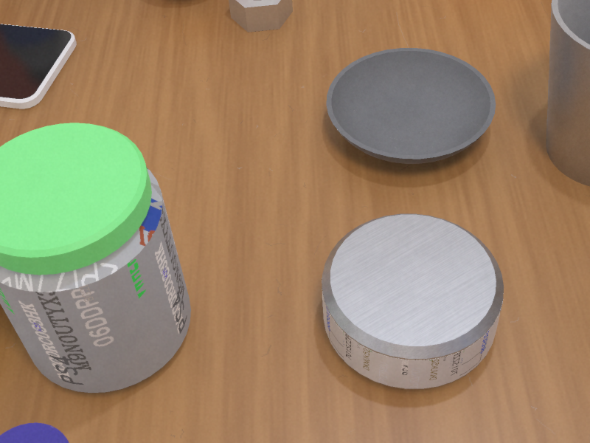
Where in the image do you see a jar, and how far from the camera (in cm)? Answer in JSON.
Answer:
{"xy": [88, 258], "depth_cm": 32.3}

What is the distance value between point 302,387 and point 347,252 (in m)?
0.068

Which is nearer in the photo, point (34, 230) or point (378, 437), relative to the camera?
point (34, 230)

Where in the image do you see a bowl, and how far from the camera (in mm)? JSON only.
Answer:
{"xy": [411, 105], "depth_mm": 510}

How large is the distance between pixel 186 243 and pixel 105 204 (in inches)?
4.96

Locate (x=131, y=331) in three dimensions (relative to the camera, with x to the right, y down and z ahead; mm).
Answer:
(-72, 49, 362)

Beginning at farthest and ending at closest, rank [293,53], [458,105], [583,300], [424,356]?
[293,53] > [458,105] > [583,300] > [424,356]

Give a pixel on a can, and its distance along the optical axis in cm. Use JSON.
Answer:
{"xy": [411, 300], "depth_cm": 37.7}

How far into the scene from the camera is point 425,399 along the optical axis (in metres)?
0.382

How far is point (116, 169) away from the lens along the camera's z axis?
0.342m

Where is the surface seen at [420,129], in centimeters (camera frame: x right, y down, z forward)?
(7.6, -5.5, 49.5)

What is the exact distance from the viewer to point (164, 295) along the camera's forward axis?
37.0 centimetres

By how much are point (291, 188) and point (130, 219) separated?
16.0cm

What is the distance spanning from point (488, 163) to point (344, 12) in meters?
0.174

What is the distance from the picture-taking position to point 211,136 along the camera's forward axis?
1.666 feet

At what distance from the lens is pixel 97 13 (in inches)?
23.66

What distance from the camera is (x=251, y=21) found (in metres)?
0.568

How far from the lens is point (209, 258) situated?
1.460 feet

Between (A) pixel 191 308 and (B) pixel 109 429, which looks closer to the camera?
(B) pixel 109 429

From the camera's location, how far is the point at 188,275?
43.8 centimetres
